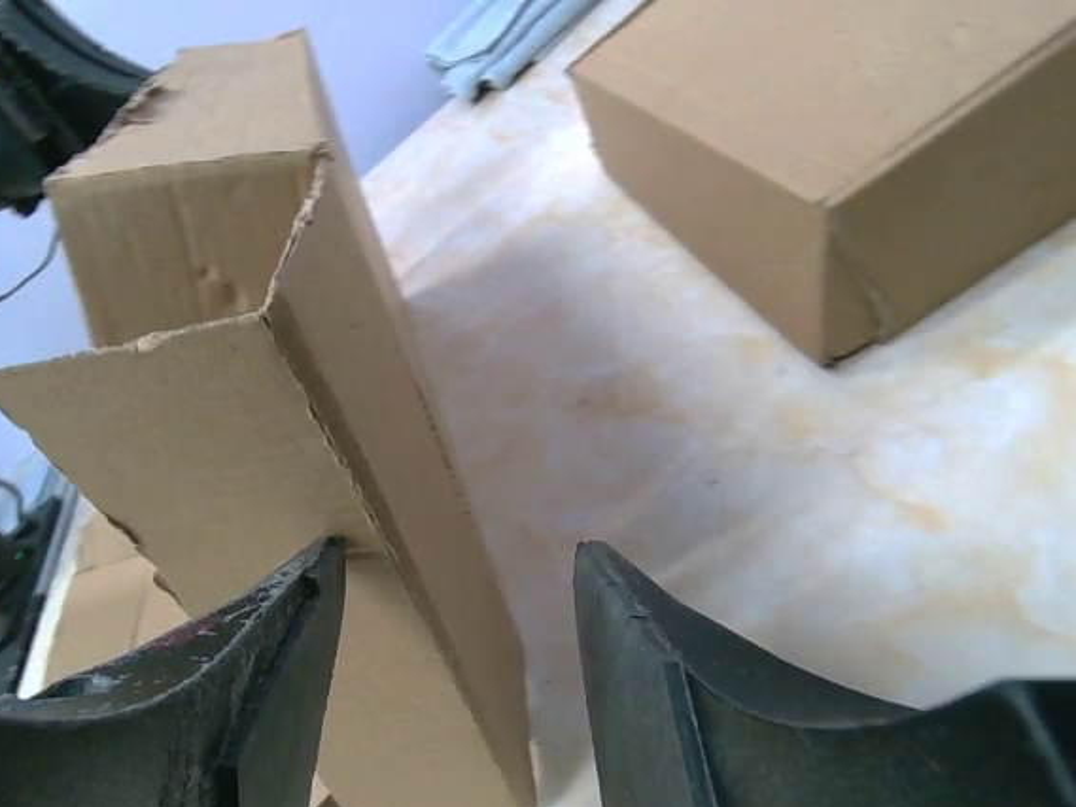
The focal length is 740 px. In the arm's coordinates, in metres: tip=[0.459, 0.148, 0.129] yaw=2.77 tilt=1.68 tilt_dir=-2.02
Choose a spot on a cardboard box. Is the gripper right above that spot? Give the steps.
Cardboard box: pixel (851, 155)
Where the gripper would land: (452, 559)
Offset right in the image ≈ 0.119 m
Offset up in the image ≈ 0.131 m
Image right, in the arm's axes = (cos(yaw), sin(yaw)) = (cos(2.77), sin(2.77)) = (-0.932, 0.363)
Image up, in the arm's axes = (-sin(yaw), cos(yaw)) = (-0.363, -0.932)
Move = offset right * image right + offset up * image up = 0.119 * (-0.932, 0.363) + 0.131 * (-0.363, -0.932) = (-0.158, -0.079) m
Goal = tip + move = (0.459, 0.148) + (-0.158, -0.079) = (0.301, 0.069) m
Distance to move = sqrt((-0.158)^2 + (-0.079)^2) = 0.177 m
Lined up (within 0.02 m)? 0.177 >= 0.02, so no
